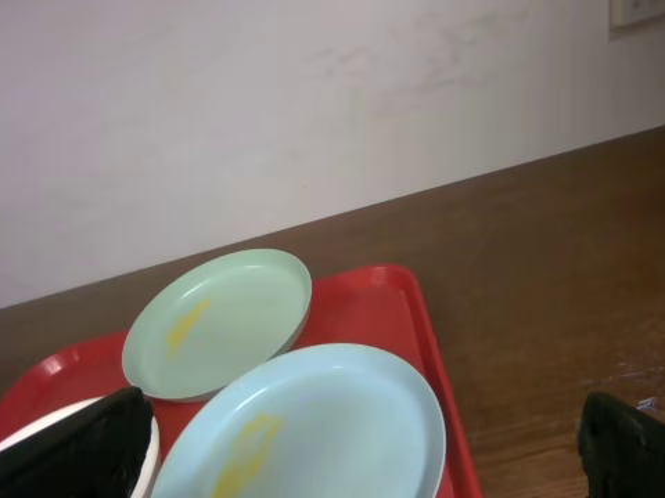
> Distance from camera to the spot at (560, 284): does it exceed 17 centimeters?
yes
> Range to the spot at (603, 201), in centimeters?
45.8 centimeters from the camera.
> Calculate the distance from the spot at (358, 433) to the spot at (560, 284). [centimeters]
About 21.2 centimeters apart.
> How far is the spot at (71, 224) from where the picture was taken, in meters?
The spot at (71, 224) sits about 0.653 meters away.
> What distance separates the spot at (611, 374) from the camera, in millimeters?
About 280 millimeters.
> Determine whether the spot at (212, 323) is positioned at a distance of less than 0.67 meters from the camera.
yes
